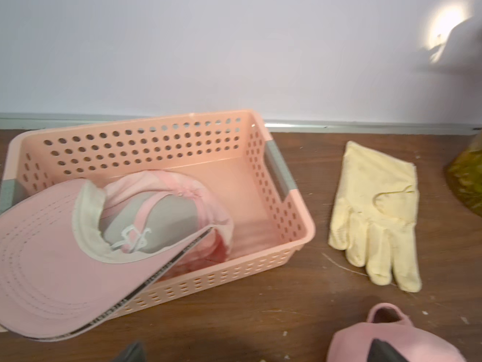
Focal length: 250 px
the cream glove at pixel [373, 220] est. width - 13.8 cm
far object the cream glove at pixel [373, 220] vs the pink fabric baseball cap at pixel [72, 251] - the cream glove
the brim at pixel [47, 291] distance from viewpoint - 19.8 cm
